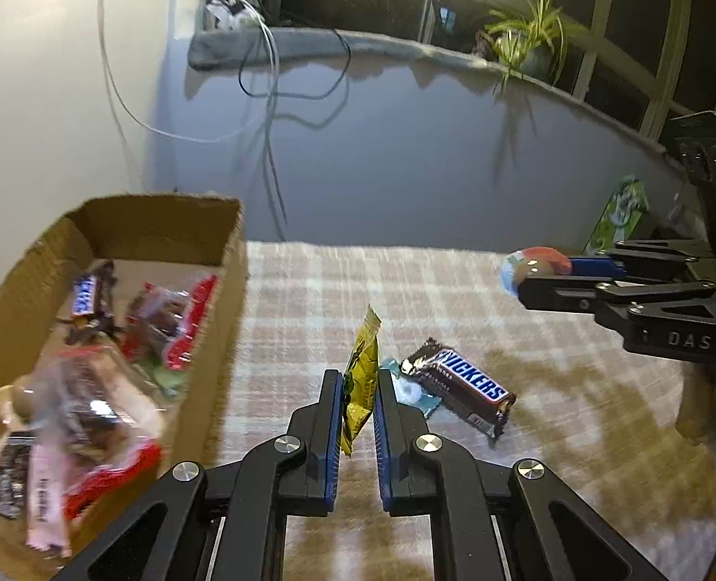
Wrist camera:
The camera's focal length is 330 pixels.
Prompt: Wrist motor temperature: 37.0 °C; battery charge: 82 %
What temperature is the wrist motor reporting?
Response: 37.0 °C

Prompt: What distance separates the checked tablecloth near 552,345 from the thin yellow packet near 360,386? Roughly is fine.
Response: 22 cm

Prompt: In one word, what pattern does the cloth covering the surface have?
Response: Checked

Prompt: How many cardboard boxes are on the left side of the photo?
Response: Just one

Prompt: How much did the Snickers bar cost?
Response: Can't tell from a photo

